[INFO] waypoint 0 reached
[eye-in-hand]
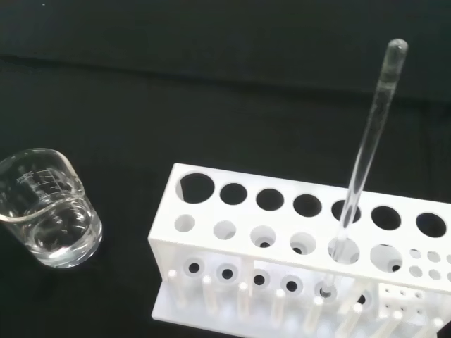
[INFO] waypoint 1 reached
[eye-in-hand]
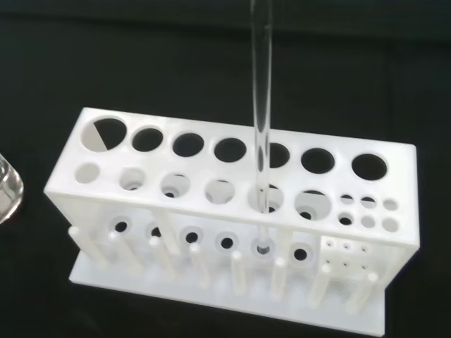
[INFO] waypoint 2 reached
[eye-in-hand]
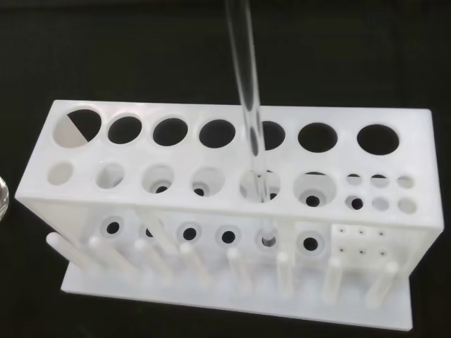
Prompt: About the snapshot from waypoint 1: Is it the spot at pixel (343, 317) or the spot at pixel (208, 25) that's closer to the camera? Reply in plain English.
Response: The spot at pixel (343, 317), by the look of it.

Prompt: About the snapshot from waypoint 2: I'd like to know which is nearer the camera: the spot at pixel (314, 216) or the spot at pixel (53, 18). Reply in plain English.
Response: The nearer one is the spot at pixel (314, 216).

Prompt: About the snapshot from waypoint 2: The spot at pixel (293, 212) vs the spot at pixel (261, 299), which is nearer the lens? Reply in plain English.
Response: The spot at pixel (293, 212) is in front.

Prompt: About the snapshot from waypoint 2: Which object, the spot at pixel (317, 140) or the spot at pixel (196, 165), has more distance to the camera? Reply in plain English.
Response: Farther: the spot at pixel (317, 140)

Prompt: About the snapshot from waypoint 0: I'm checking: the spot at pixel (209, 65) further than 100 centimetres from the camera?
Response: No.

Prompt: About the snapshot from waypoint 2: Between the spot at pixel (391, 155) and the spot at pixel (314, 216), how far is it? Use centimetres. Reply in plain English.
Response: They're about 5.4 centimetres apart.

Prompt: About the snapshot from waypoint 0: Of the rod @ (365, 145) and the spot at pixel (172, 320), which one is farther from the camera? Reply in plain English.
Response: My answer is the spot at pixel (172, 320).

